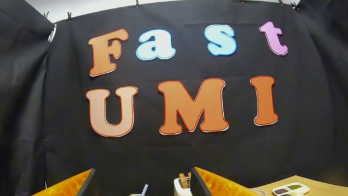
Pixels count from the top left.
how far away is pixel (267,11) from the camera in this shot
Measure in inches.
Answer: 43.8 in.
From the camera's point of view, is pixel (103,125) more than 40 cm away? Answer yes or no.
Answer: Yes.
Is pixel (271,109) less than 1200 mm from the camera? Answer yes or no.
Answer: Yes.
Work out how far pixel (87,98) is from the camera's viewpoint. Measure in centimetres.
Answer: 91.6 cm.
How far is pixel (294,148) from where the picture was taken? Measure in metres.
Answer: 0.835 m.
